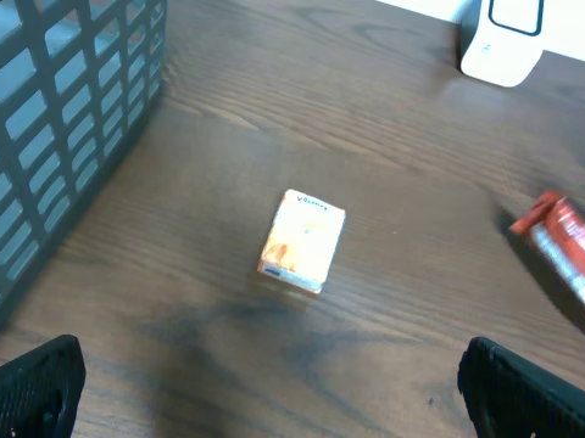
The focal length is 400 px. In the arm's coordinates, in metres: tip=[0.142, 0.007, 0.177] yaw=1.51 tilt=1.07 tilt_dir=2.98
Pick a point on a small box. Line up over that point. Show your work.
Small box: at (297, 253)
Where the gripper would land: below the picture
Error right in the picture ≈ 0.053 m
Error up in the picture ≈ 0.124 m
Picture right, in the arm's axes = (cos(yaw), sin(yaw)) = (cos(1.51), sin(1.51)) = (0.061, 0.998)
Picture up, in the arm's axes = (-sin(yaw), cos(yaw)) = (-0.998, 0.061)
Move = error right × picture right + error up × picture up = 0.053 × (0.061, 0.998) + 0.124 × (-0.998, 0.061) = (-0.121, 0.060) m
New position = tip + move = (0.142, 0.007) + (-0.121, 0.060) = (0.021, 0.067) m
Distance to move = √((-0.121)² + 0.060²) = 0.135 m
Lined up before the move (within 0.02 m)? 0.135 ≥ 0.02, so no
